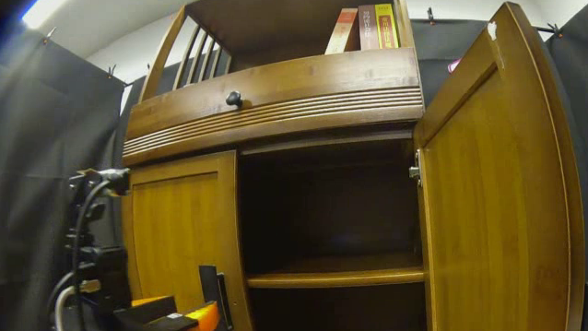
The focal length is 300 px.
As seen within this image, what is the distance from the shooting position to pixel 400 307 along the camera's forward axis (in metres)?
0.638

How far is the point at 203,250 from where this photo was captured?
0.449m

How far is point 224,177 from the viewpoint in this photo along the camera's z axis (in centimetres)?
46.2

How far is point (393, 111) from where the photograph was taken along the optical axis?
15.30 inches

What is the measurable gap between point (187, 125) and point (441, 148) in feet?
1.368

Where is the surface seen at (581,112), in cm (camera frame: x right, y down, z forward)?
(97.1, -28.0, 66.0)

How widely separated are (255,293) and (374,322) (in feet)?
1.355

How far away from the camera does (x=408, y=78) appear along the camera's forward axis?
1.306ft

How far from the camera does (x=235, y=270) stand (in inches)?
16.61

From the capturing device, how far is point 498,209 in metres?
0.144

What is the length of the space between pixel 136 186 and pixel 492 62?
22.89 inches

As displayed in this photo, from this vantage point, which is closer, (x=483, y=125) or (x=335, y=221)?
(x=483, y=125)

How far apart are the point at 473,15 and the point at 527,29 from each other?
128.1 centimetres

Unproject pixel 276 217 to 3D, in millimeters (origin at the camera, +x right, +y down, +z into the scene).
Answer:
(-51, 155, 789)

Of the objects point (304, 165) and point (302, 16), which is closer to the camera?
point (304, 165)

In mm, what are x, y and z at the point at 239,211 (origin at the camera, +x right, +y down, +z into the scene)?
(-86, 76, 445)

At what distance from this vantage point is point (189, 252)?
1.500ft

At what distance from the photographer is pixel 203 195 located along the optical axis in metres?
0.469

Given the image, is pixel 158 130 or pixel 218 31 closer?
pixel 158 130

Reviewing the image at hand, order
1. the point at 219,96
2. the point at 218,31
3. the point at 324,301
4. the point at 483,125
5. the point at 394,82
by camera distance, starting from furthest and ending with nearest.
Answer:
1. the point at 218,31
2. the point at 324,301
3. the point at 219,96
4. the point at 394,82
5. the point at 483,125

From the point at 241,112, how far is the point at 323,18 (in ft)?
1.891

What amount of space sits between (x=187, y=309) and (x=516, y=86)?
554 mm

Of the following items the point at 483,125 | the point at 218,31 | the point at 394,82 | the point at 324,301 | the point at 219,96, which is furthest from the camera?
the point at 218,31
